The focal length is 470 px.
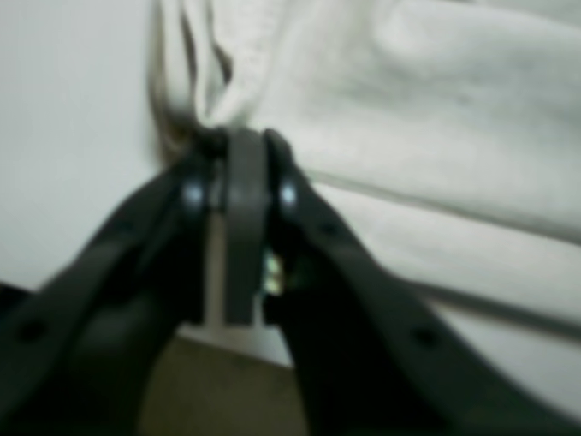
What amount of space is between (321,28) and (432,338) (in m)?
0.087

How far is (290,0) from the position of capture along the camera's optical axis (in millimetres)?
121

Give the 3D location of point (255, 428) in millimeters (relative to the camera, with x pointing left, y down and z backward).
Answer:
(92, 519, -1185)

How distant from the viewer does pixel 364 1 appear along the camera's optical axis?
121 millimetres

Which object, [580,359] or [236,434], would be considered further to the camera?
[236,434]

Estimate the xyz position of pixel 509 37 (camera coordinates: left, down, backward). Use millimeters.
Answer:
(-56, -47, -126)

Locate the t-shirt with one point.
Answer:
(483, 87)

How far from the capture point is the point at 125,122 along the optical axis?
0.138m

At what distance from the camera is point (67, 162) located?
5.63 inches

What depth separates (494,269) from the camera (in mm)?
144

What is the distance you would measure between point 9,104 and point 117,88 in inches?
1.49

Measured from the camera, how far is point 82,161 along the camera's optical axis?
143mm

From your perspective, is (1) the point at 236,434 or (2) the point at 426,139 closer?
(2) the point at 426,139

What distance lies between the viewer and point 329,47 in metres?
0.124

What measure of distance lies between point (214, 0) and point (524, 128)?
9.1 cm

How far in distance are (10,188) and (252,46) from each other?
0.096 meters

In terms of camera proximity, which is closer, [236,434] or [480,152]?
[480,152]

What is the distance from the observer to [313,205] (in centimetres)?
9.6
